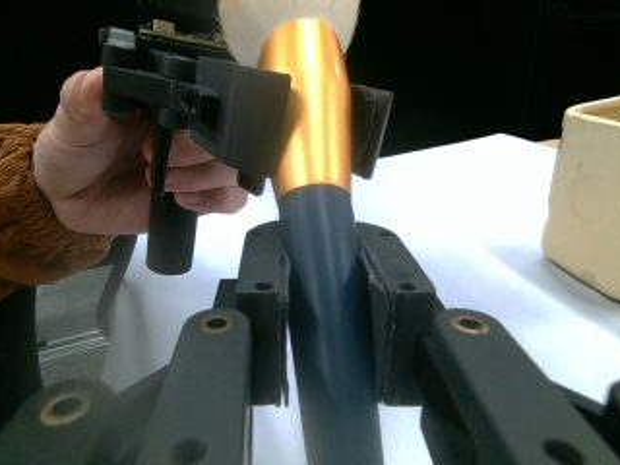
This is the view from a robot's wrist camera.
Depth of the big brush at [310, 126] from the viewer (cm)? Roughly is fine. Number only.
9
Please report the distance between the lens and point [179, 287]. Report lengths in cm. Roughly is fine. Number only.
33
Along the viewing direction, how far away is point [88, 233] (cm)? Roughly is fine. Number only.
23
